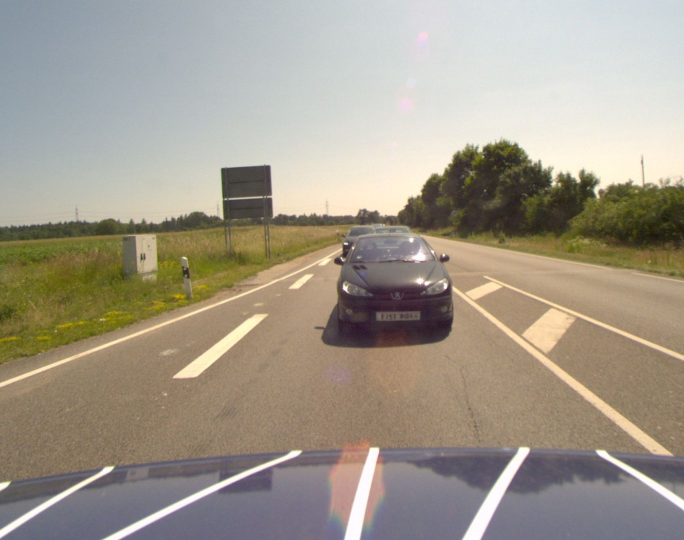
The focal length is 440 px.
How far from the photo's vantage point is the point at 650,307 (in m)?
7.69

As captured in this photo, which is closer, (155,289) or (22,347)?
(22,347)

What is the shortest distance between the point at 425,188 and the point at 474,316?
2823 inches

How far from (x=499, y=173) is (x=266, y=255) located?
30632 millimetres

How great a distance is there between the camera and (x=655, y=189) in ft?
63.9

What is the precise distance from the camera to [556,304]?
833 cm

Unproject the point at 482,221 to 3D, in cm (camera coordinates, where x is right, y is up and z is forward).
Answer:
(1666, 575, 5055)

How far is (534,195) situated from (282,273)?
25.8m

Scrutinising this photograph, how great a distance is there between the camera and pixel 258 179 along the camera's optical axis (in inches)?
801

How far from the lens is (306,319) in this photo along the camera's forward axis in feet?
26.9

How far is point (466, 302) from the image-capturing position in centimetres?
895

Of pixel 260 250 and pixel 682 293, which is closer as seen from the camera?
pixel 682 293

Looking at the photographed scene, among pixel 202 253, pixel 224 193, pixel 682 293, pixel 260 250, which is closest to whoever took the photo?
pixel 682 293

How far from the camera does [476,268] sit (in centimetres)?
1528

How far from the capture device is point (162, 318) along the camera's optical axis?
353 inches

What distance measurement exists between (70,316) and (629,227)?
2163 centimetres

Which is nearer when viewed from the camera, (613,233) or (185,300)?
(185,300)

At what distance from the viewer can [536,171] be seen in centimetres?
3662

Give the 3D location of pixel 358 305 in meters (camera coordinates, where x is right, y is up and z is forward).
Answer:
(0.26, -0.46, 6.10)

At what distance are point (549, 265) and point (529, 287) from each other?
224 inches

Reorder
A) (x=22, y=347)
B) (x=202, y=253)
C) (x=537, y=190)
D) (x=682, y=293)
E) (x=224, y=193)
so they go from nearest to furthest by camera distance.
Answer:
1. (x=22, y=347)
2. (x=682, y=293)
3. (x=202, y=253)
4. (x=224, y=193)
5. (x=537, y=190)

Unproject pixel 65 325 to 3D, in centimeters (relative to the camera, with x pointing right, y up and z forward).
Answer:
(-525, -102, 909)

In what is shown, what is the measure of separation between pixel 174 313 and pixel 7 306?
10.8ft
